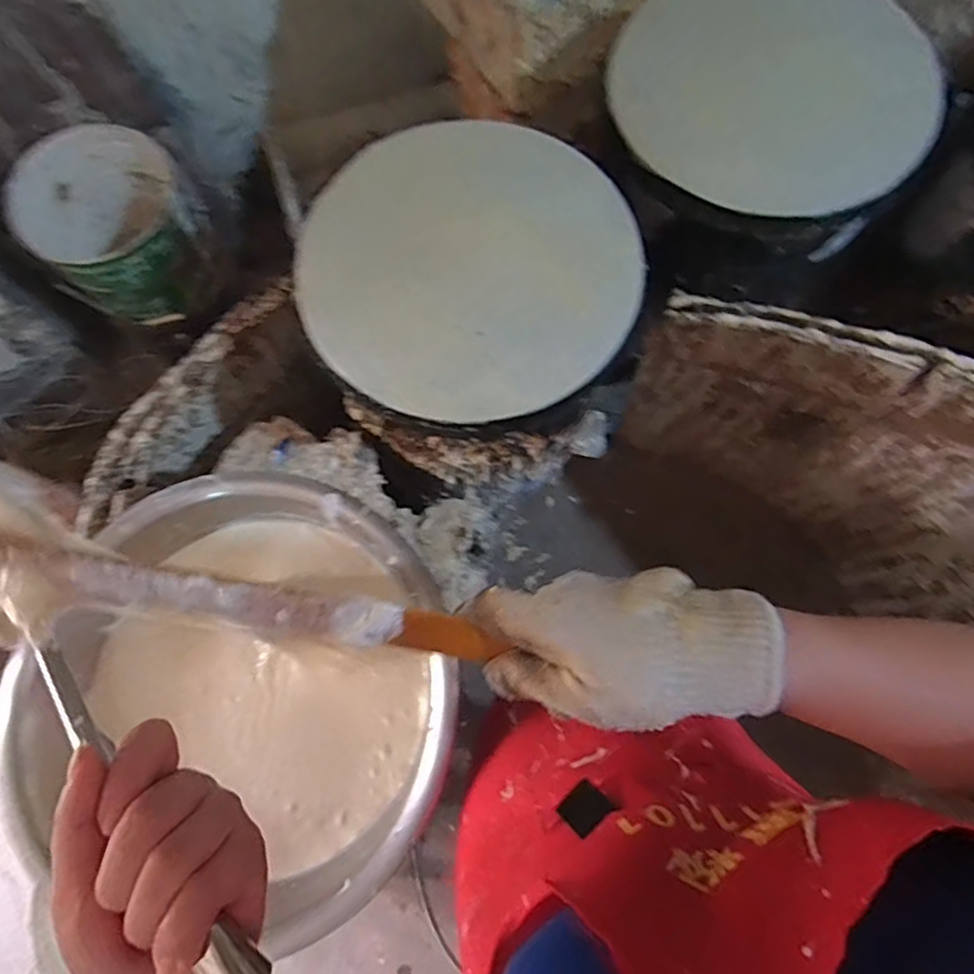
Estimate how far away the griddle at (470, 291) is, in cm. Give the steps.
Opposite edges: (294, 269), (648, 269)
Actual span ≈ 39.7 cm
Apparent span = 648 - 294 = 354 px
Focal length ≈ 600 px
Depth = focal length · actual span / apparent span = 600 · 39.7 / 354 = 67.3 cm
